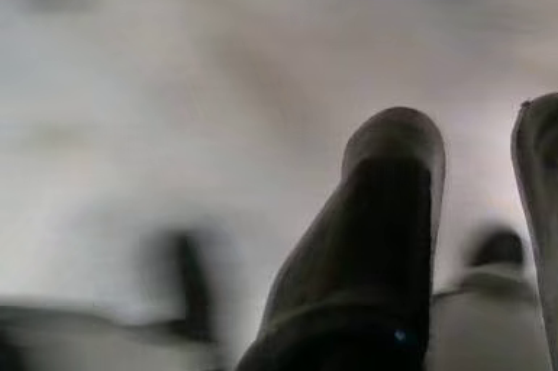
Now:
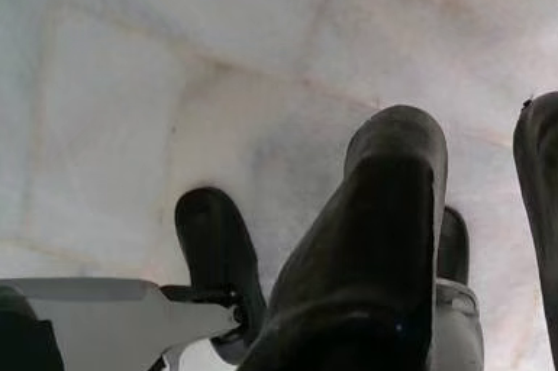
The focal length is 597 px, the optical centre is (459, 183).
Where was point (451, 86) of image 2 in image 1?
[276, 194]
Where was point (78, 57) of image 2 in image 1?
out of view
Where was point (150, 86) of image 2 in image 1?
out of view
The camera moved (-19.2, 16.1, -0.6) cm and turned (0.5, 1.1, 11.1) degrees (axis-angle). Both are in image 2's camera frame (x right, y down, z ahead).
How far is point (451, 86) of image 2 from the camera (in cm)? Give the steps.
Match in image 1: (276, 194)
Lens distortion: small
Corrected for the turn = (276, 194) rotated by (-0.5, -1.1, -11.1) degrees = (269, 236)
Shift in x = 269 - 451 = -182 px
Pixels from centre = 269 - 459 = -190 px
Depth = (focal length * move right - pixels from centre * move ahead) / shift = (597 * (-19.2) - (-190) * (-0.6)) / (-182) = (-11462.4 - 114) / (-182) = -11576.4 / (-182) = 63.6 cm
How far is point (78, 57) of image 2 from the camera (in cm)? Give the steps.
Match in image 1: out of view, so can't triangulate
Depth ~ 63.9 cm
